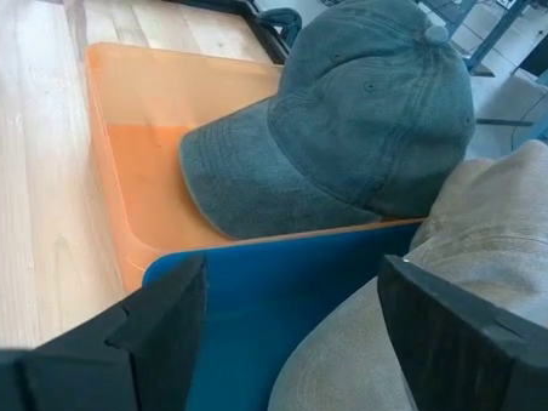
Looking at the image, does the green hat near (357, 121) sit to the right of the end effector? Yes
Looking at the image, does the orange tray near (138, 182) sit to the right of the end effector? No
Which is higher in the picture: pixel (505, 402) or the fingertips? The fingertips are higher in the picture.
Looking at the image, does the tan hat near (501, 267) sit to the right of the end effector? Yes
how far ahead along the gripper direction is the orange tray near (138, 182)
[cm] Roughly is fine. 20 cm along the approach axis.
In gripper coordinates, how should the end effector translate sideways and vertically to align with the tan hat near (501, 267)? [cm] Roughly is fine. Move the gripper 9 cm to the right and 2 cm down.
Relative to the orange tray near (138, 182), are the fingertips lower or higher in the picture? The fingertips are lower in the picture.
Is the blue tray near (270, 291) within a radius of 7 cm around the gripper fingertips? No
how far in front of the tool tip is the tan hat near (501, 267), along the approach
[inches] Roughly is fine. Roughly 2 in ahead of the tips.
